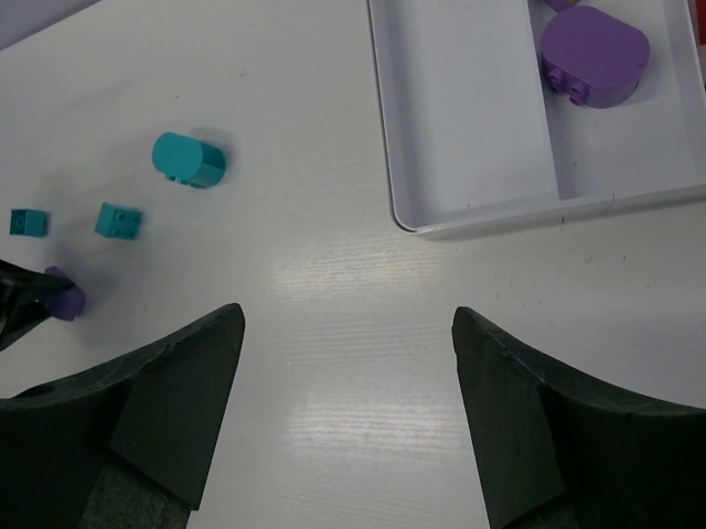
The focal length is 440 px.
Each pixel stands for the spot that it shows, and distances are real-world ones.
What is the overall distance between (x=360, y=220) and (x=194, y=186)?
0.580 feet

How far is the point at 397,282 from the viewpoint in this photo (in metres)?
0.336

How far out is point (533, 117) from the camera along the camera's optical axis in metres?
0.300

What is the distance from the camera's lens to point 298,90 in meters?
0.381

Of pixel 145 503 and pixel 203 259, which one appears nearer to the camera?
pixel 145 503

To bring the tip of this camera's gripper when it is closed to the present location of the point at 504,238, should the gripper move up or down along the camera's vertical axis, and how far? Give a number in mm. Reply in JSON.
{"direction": "up", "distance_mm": 35}

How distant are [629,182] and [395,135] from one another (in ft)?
0.517

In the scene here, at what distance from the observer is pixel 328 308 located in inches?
14.12

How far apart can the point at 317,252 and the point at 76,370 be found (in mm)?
327

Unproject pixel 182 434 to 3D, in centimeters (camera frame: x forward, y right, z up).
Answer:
(10.2, -4.3, -4.1)

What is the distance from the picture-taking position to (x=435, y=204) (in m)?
0.325

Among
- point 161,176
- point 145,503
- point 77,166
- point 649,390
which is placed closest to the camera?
point 145,503

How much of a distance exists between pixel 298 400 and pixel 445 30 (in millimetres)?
318

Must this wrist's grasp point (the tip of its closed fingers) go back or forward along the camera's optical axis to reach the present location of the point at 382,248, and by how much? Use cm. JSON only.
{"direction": "forward", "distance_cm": 19.4}

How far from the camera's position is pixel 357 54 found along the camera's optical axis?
36.0 cm

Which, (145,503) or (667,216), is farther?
(667,216)

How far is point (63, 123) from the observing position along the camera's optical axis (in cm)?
50.9

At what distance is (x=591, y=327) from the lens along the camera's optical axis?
282mm

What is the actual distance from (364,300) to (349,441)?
11.3 centimetres

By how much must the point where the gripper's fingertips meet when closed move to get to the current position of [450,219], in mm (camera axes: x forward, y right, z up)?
(170, 70, 50)

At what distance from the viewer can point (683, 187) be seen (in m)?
0.232

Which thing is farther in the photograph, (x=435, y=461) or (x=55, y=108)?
(x=55, y=108)

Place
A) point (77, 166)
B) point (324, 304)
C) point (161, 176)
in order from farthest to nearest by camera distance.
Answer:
point (77, 166) > point (161, 176) > point (324, 304)

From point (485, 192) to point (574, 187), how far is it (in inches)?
2.26

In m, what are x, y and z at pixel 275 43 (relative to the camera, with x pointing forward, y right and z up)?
(0.394, -0.079, 0.200)

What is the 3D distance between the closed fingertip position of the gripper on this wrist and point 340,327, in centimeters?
20.8

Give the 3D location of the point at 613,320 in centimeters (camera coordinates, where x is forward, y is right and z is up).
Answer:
(27.8, 16.2, -3.7)
